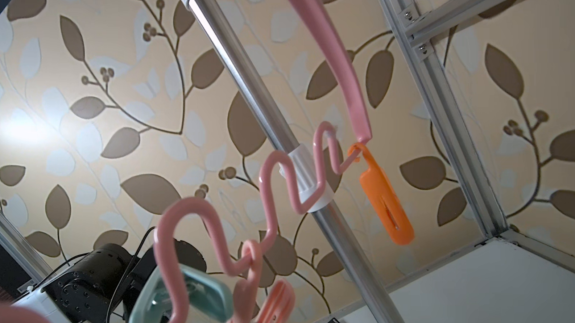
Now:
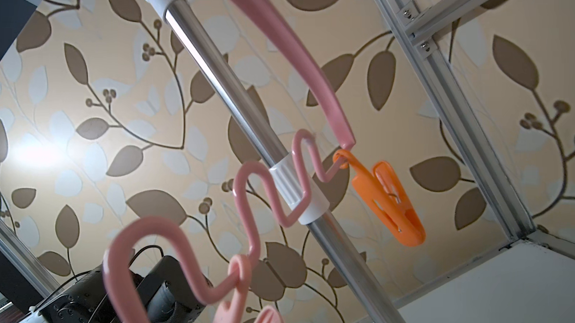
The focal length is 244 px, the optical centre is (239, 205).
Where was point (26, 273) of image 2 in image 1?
[13, 252]
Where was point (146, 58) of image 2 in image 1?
[147, 39]
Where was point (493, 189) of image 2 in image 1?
[473, 189]
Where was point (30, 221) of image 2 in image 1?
[18, 200]
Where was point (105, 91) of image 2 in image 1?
[102, 69]
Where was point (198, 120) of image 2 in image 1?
[197, 106]
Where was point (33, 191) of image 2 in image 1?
[22, 169]
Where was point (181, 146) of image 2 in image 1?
[179, 132]
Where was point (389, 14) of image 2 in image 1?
[391, 14]
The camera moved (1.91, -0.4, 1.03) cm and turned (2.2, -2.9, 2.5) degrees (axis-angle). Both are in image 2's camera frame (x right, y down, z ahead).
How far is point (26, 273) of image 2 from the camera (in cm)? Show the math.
Match in image 1: (13, 252)
Lens distortion: small
With the camera's turn undone = (13, 252) rotated by (-2.2, 2.9, -2.5) degrees = (35, 269)
Shift in x = 35 - 26 = 9 px, too small to triangulate
Depth by eye ≈ 69.3 cm
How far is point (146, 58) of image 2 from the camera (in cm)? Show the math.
Match in image 1: (147, 39)
Lens distortion: small, but non-square pixels can throw off triangulation
Depth by eye ≈ 53.1 cm
